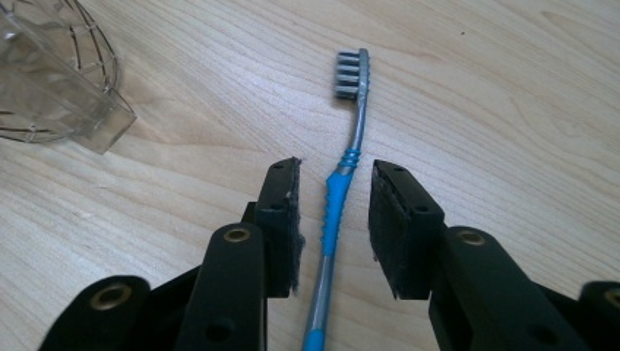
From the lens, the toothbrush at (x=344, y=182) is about 0.146 meters away.
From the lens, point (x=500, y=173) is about 0.163 meters away.
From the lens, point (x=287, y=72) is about 0.170 meters away.
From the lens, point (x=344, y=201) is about 0.145 meters away.
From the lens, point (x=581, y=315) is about 0.061 meters away.
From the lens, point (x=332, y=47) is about 0.174 meters away.
